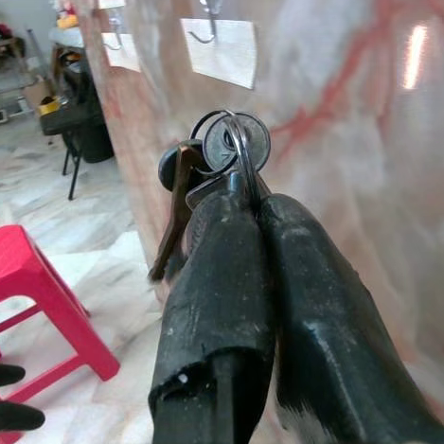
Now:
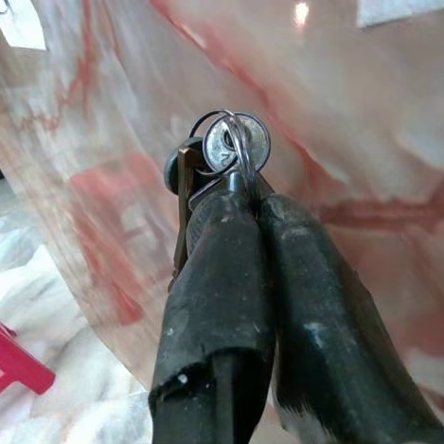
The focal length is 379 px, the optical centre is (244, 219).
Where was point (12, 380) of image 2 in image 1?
[83, 362]
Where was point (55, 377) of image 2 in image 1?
[120, 367]
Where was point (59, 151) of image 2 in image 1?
hidden
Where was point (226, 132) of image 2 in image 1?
moved
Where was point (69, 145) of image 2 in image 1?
hidden
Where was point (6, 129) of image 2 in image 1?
[145, 140]
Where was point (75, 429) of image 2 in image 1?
[131, 425]
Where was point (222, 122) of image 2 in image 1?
moved
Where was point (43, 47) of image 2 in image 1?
[245, 84]
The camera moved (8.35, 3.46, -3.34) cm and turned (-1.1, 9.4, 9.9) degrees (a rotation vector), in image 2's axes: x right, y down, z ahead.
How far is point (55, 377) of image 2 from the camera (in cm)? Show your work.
In image 1: (120, 367)
Lens distortion: small
Corrected for the turn = (120, 367) rotated by (1.1, -9.4, -9.9) degrees = (78, 394)
Parallax in x = 78 - 55 = 23 px
Pixels from centre = 78 - 244 = -166 px
Depth = (focal length × move right - pixels from centre × move ahead) / parallax = (379 × 8.35 - (-166) × (-3.34)) / 23 = (3164.65 - 554.44) / 23 = 2610.21 / 23 = 113.5 cm
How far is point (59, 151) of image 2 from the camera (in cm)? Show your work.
In image 1: hidden, so can't triangulate
Depth by eye ≈ 33.9 cm
